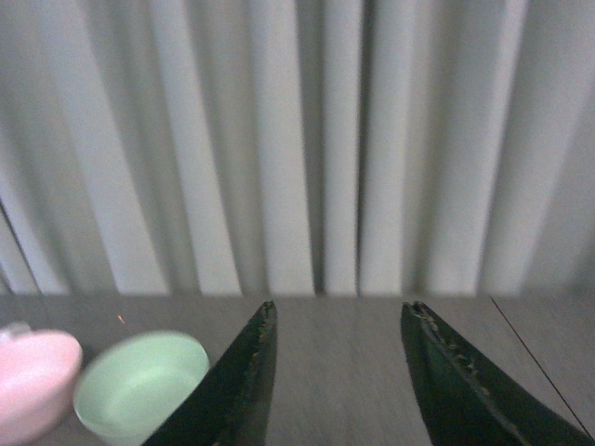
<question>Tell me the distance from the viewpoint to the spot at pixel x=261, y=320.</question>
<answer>8.6 centimetres</answer>
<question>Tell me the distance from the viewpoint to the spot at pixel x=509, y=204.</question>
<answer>48.5 centimetres</answer>
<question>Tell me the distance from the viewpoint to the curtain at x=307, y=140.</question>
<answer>46.4 centimetres</answer>
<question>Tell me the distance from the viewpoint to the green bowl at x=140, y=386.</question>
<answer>38.4 centimetres</answer>
